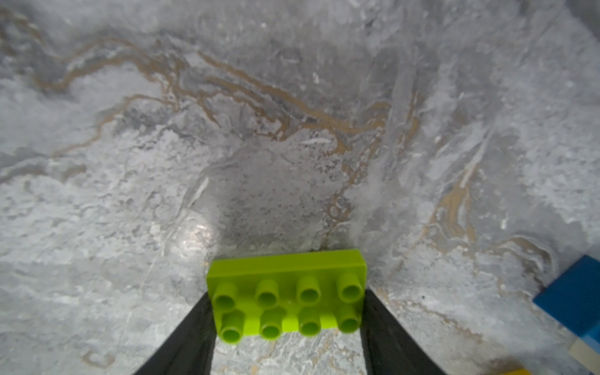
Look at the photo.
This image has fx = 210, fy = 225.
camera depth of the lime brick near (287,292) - 8 centimetres
